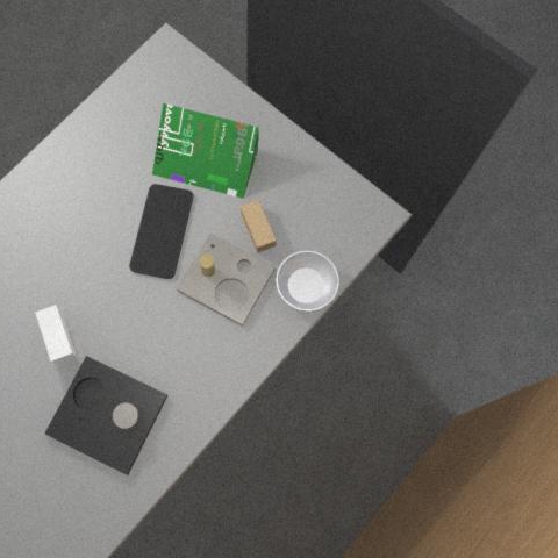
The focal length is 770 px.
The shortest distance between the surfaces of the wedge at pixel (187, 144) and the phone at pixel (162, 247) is 12 millimeters.
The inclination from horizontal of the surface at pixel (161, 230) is 0 deg.
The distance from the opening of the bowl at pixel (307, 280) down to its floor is 28 millimeters.
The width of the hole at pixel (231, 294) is 53 millimeters.
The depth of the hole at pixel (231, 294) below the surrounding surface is 7 millimeters.
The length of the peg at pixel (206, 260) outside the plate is 49 millimeters.
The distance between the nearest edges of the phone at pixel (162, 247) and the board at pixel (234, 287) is 16 millimeters.
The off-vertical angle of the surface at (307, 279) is 90 deg.
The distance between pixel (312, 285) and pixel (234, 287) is 123 millimeters.
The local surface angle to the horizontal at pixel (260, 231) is 0 deg.
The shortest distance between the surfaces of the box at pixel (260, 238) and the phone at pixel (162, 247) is 80 millimeters.
